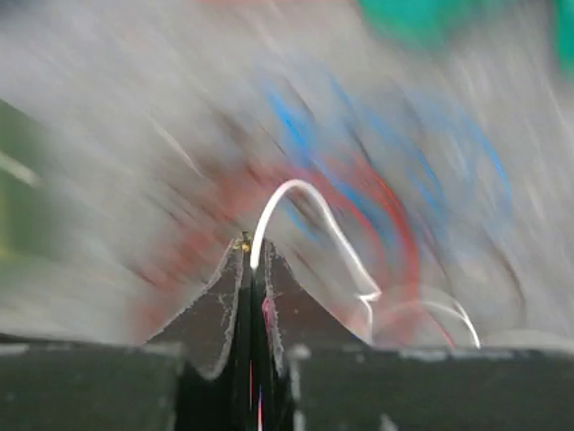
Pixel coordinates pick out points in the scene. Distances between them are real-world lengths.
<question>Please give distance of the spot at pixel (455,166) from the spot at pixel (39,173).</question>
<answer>0.430m</answer>
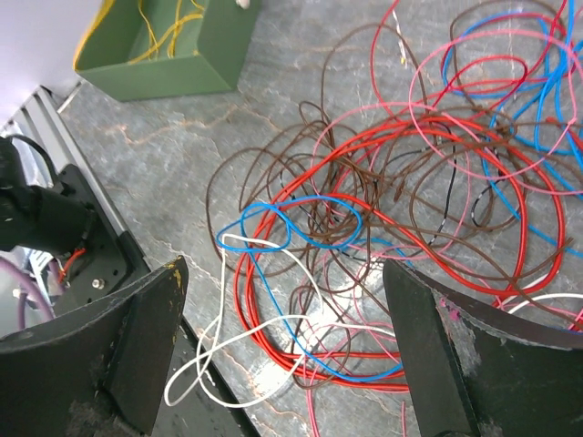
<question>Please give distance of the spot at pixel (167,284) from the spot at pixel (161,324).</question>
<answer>0.014m</answer>
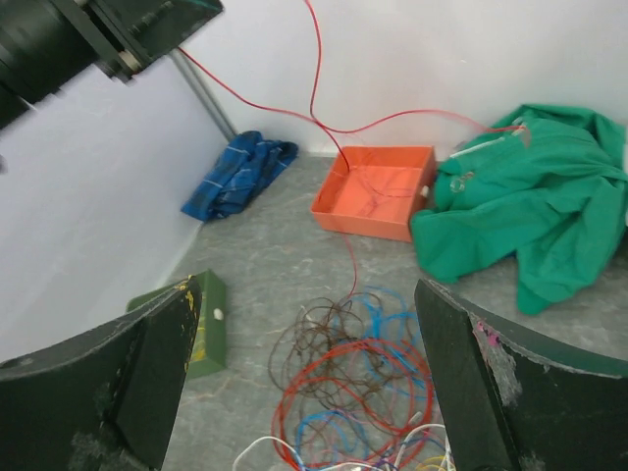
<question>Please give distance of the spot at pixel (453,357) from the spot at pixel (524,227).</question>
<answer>0.506m</answer>
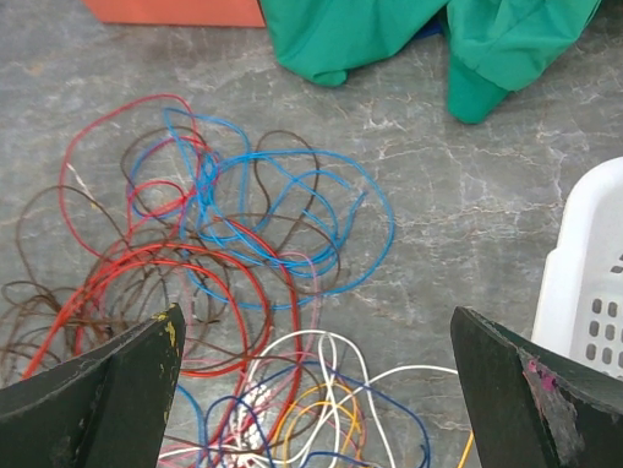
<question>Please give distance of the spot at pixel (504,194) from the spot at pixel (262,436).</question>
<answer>0.249m</answer>
